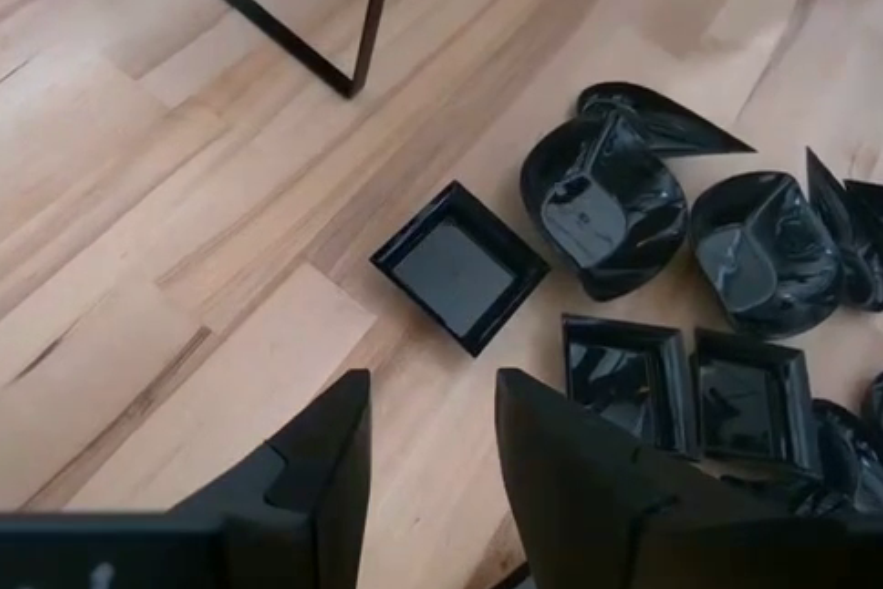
Question: Forward distance along the gripper's pointing direction, fingertips to the square plate at pixel <458, 265> (m)?
Answer: 0.17 m ahead.

Question: am i left of the square plate at pixel <458, 265>
Answer: yes

